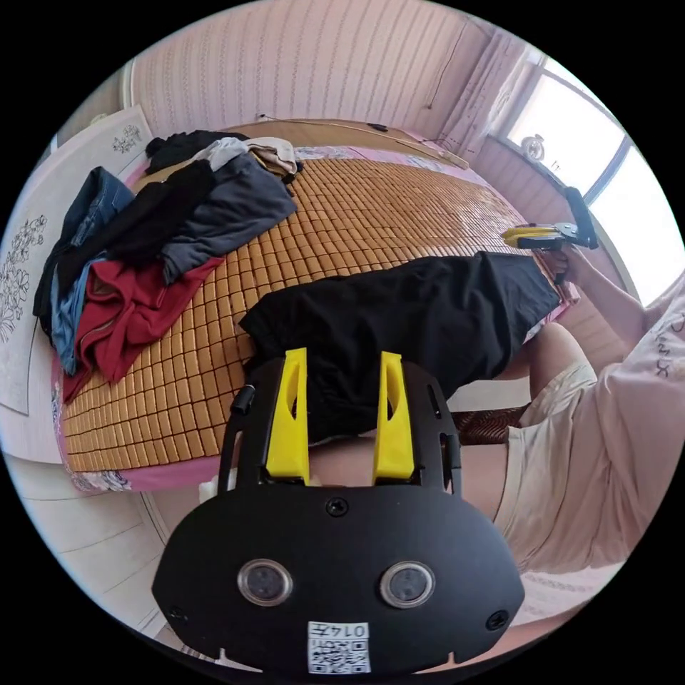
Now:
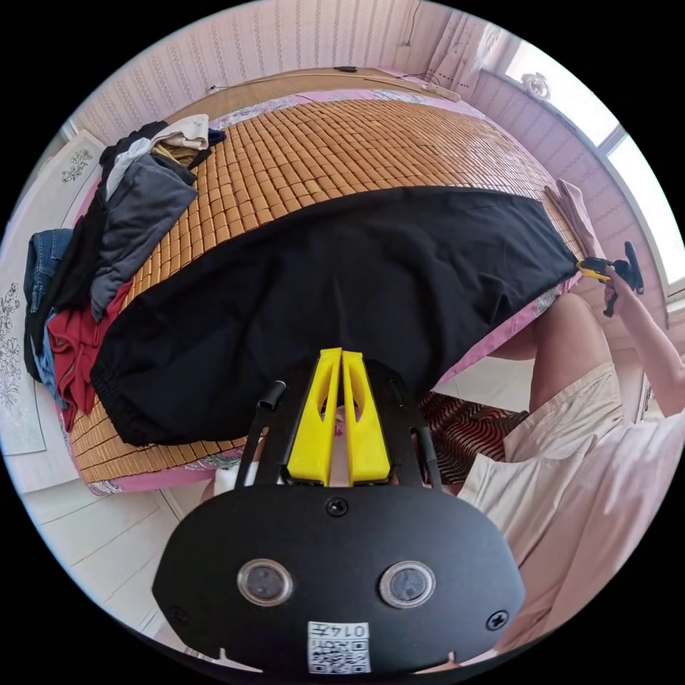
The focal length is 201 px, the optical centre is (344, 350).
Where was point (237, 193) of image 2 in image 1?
[333, 221]
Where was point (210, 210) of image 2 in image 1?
[311, 226]
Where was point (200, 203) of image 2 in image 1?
[300, 217]
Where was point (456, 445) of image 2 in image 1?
[481, 438]
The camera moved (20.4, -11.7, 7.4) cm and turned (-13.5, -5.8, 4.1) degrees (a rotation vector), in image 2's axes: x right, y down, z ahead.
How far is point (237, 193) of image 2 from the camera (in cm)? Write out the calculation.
In image 1: (333, 221)
Lens distortion: too large to triangulate
Depth by eye: about 29.8 cm
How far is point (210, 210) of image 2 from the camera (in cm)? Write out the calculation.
In image 1: (311, 226)
Lens distortion: too large to triangulate
Depth by eye: about 29.2 cm
